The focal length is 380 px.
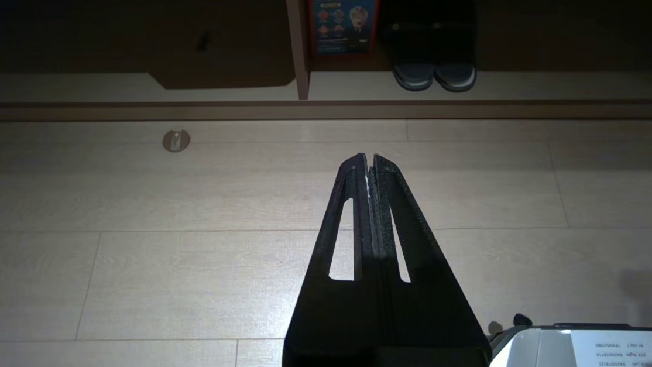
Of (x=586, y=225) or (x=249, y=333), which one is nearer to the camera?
(x=249, y=333)

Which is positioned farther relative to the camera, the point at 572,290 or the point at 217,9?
the point at 217,9

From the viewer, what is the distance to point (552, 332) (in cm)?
44.0

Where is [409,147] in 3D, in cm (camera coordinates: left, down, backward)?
(-18.1, -7.8, -82.2)

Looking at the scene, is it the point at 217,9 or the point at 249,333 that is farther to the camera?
the point at 217,9

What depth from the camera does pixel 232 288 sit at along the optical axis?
706 mm

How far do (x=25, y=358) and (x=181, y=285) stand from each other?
285 millimetres

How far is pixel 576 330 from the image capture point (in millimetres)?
441

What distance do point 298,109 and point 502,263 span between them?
1.689 ft

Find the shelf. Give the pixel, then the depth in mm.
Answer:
(514,83), 788 mm

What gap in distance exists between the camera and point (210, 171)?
80.5cm

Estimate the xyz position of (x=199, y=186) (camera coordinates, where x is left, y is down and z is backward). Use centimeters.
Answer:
(26.2, 0.6, -79.1)

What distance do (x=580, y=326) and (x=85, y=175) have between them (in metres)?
0.909

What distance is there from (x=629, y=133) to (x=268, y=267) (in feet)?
2.765

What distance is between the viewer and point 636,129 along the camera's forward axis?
831 millimetres

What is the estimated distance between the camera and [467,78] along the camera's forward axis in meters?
0.769

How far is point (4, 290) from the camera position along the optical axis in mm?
717

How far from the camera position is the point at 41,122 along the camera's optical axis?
853mm
